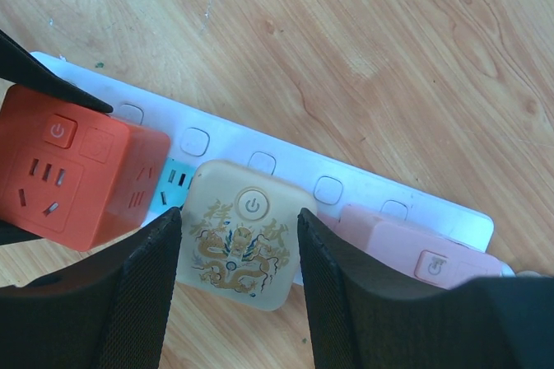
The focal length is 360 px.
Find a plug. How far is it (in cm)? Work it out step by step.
Location: (68, 175)
Edge pixels: (47, 238), (91, 110)
Span in the image = √((91 - 47)² + (238 - 110)²) = 135 px
Actual span ≈ 5.8 cm
Depth = focal length · actual span / span in the image = 360 · 5.8 / 135 = 15.5 cm
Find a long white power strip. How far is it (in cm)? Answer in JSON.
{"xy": [209, 138], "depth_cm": 20.8}
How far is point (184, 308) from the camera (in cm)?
24.5
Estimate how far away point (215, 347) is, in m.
0.25
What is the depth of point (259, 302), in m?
0.15
